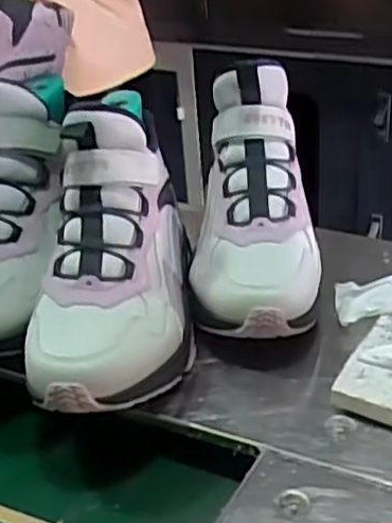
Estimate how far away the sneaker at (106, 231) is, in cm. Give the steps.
Edge pixels: (102, 95), (121, 410)
Actual span parallel to the image plane ≈ 21.3 cm
Apparent span = sqrt((121 - 102)^2 + (410 - 95)^2) = 316 px
Focal length ≈ 740 px
Distance = focal length * actual span / apparent span = 740 * 21.3 / 316 = 49.9 cm
